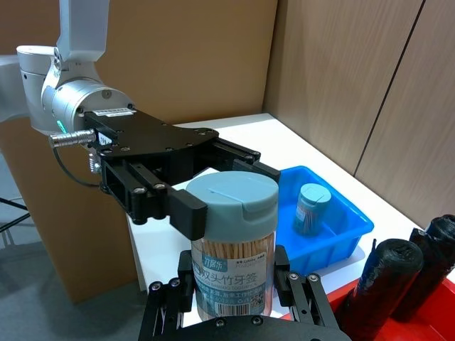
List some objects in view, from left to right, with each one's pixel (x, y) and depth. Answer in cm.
blue plastic tray: [343, 223], 46.2 cm
black plastic bag roll: [391, 267], 25.1 cm
black plastic bag roll: [436, 244], 29.9 cm

